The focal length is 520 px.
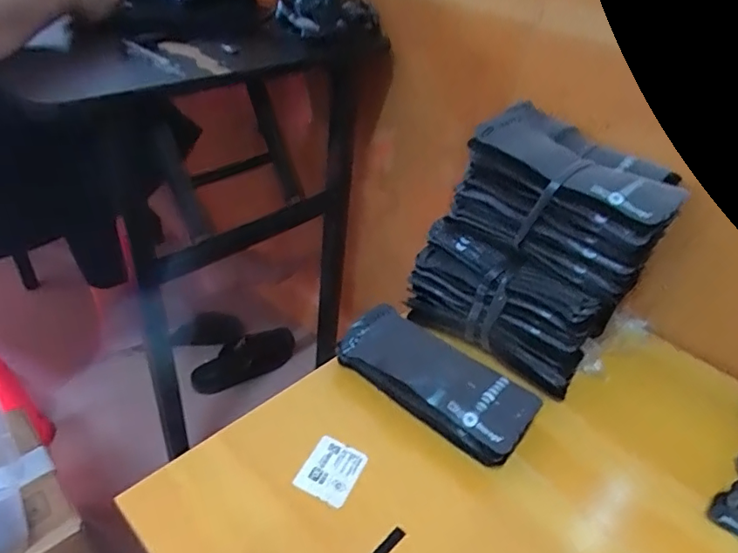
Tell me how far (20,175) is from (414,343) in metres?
0.602

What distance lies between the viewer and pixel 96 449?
121.2cm

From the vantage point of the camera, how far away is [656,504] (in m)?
0.586

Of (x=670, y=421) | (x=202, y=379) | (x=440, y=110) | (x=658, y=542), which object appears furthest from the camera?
(x=202, y=379)

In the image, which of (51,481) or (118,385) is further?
(118,385)

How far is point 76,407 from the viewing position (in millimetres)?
1250

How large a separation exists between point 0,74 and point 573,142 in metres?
0.654

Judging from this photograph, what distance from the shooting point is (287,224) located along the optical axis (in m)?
0.822

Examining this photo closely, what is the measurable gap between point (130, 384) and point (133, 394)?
0.091ft

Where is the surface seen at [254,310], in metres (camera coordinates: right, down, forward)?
(-0.282, 0.085, 1.292)

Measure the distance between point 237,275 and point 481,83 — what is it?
2.219 ft

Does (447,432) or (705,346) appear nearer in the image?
(447,432)

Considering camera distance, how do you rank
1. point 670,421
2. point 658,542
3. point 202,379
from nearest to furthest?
point 658,542, point 670,421, point 202,379

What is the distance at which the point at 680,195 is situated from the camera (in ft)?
1.616

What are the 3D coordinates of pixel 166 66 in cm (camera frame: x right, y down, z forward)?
(-23.9, -24.7, 61.8)

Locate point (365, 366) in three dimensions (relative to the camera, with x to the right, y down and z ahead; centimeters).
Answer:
(-0.4, 9.4, 54.5)

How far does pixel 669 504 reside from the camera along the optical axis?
0.586 meters

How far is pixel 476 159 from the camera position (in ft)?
1.918

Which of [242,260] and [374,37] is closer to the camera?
[374,37]

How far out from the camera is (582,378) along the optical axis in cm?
64.4

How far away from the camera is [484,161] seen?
58.7cm

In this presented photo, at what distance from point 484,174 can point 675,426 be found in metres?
0.380

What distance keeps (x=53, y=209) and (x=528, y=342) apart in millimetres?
733
